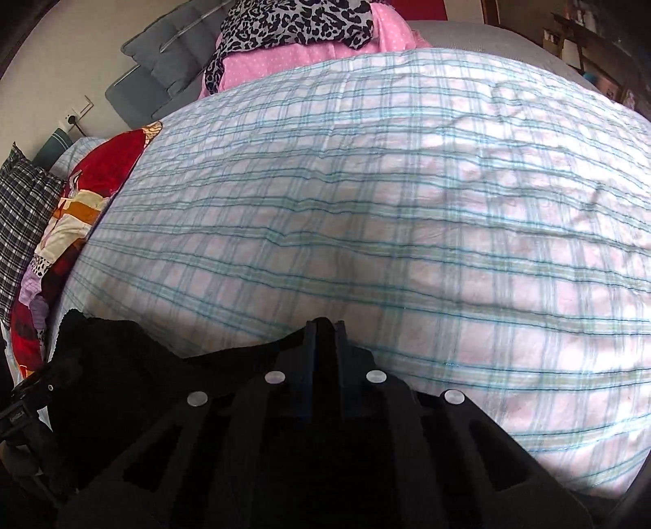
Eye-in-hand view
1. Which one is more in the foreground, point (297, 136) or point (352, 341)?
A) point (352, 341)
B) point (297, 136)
A) point (352, 341)
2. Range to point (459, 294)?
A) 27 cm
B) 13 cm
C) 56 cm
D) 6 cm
B) 13 cm
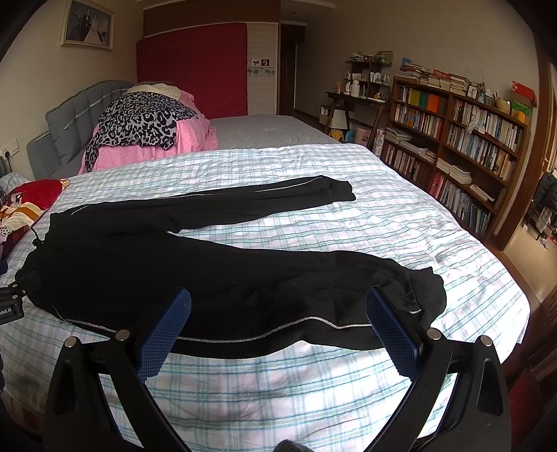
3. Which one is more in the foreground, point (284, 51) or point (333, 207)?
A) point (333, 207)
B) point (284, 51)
A) point (333, 207)
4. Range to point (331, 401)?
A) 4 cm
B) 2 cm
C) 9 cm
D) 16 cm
D) 16 cm
